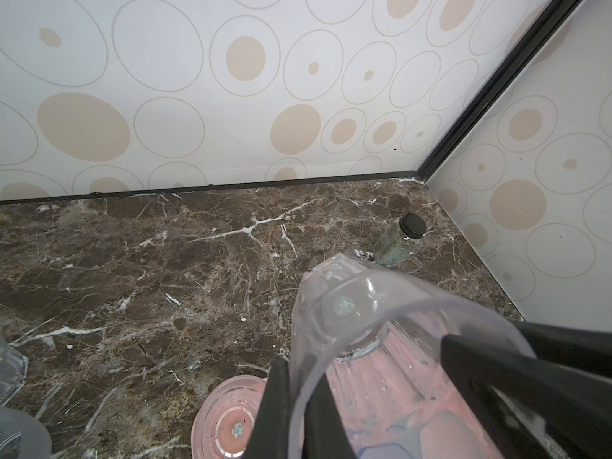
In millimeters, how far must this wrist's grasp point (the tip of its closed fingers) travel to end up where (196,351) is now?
296

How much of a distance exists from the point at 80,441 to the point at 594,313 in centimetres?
81.5

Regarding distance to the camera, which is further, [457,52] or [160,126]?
[457,52]

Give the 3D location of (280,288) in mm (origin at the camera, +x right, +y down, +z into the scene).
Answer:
(-42, 90, 417)

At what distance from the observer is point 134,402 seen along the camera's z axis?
287 mm

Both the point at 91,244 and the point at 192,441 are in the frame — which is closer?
the point at 192,441

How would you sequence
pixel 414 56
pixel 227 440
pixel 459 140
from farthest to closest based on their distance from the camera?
pixel 459 140 → pixel 414 56 → pixel 227 440

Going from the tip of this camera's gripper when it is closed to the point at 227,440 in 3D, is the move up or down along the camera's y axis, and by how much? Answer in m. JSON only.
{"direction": "down", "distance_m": 0.173}

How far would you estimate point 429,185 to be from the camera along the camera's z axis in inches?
30.37

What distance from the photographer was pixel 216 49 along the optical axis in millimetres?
350

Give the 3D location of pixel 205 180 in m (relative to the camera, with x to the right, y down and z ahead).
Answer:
(-0.201, -0.091, 0.507)

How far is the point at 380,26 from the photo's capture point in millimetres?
410

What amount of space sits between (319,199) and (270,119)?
182 millimetres

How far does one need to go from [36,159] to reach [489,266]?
0.917 m

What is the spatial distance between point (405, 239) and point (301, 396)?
402mm

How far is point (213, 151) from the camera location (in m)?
0.471

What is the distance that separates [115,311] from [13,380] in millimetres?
105

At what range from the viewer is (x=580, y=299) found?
519 millimetres

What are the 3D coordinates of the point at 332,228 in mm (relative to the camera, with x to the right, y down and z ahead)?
(53, -2, 523)

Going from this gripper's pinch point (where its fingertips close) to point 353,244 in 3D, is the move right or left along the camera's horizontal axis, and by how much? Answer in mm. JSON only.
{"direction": "right", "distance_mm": 97}

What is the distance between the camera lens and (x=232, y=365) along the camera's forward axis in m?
0.337

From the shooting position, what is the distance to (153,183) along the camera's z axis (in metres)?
0.467

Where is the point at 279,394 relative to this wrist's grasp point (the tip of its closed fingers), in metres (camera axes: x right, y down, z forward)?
(-0.003, -0.006, -0.019)

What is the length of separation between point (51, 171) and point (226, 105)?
28.7 centimetres

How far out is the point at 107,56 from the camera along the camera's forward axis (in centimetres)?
31.0

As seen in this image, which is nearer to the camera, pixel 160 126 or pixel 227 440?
pixel 227 440

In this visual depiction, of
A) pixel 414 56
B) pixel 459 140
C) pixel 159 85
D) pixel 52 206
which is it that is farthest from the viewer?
pixel 459 140
